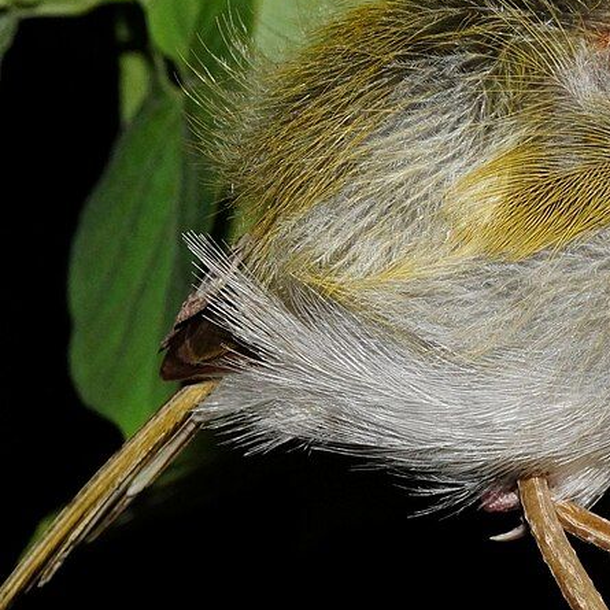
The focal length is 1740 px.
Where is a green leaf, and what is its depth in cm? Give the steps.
Position in the image: (135, 265)
Opposite edges: (110, 418), (162, 89)
Span in the image = sqrt((162 - 110)^2 + (418 - 89)^2) = 333 px
Physical span ≈ 3.8 cm
Depth = focal length * physical span / span in the image = 1740 * 3.8 / 333 = 19.9 cm
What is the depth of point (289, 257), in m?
0.146
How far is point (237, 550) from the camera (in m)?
0.245
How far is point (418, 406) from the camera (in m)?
0.150
